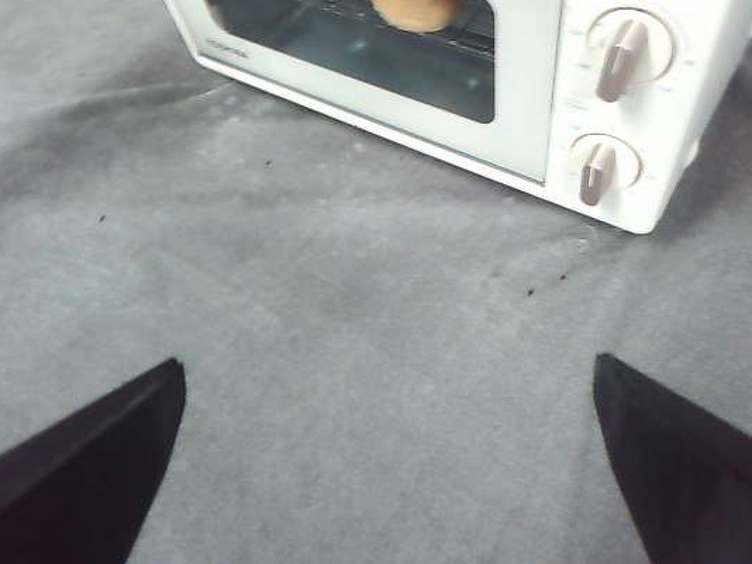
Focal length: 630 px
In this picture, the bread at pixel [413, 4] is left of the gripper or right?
Easy: right.
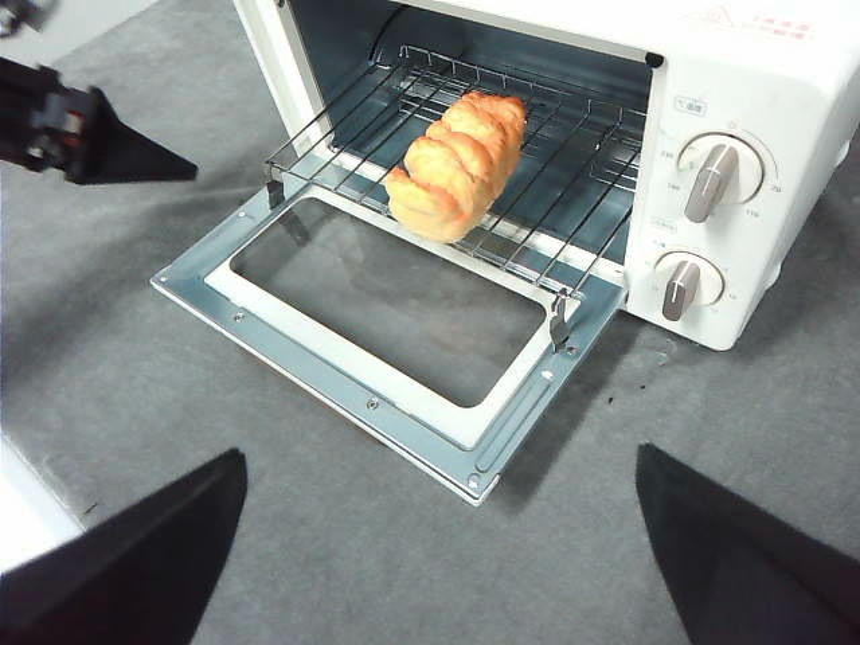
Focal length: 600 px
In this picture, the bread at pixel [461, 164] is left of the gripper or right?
Easy: right.
